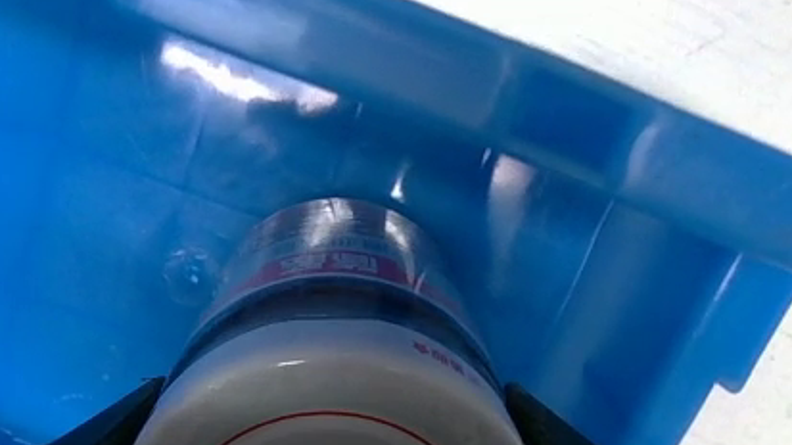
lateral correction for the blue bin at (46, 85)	Left.
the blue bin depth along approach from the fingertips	7.3 cm.
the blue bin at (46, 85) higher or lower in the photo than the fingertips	Higher.
